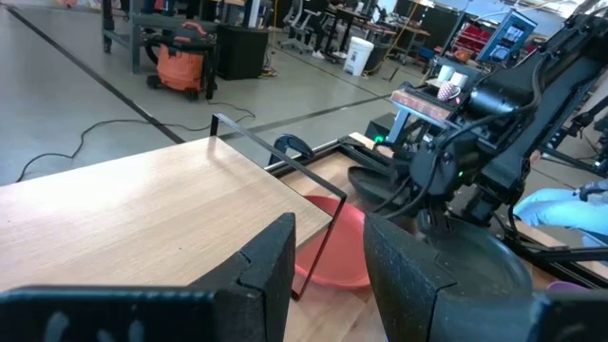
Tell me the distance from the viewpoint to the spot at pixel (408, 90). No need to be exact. 180 cm.
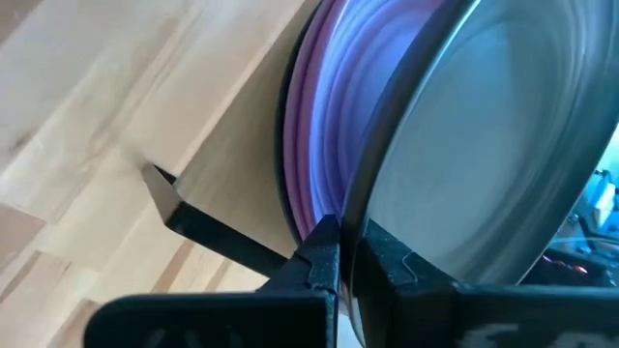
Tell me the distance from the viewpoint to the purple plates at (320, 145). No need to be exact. 13 cm.
